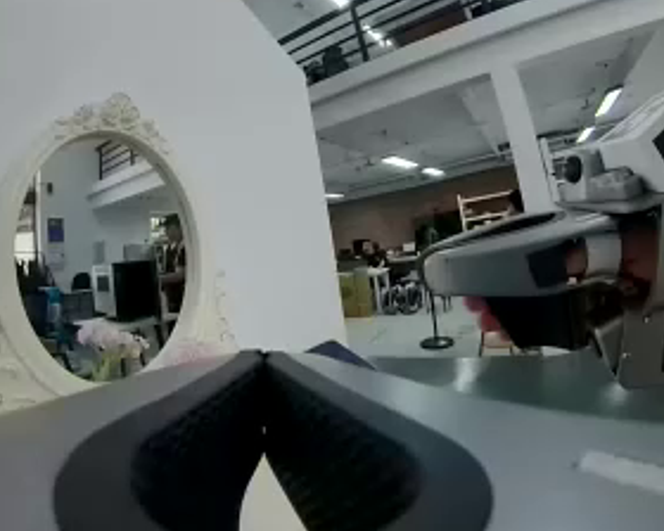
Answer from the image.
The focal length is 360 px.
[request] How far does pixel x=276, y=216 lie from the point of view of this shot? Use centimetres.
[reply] 125.4
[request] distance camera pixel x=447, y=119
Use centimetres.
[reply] 426.9
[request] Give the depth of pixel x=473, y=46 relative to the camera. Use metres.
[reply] 2.624
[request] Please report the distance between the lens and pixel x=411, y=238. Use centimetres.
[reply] 708.6
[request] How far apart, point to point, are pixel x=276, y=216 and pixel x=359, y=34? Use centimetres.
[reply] 296.2
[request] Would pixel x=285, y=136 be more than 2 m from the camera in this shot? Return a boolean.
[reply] false
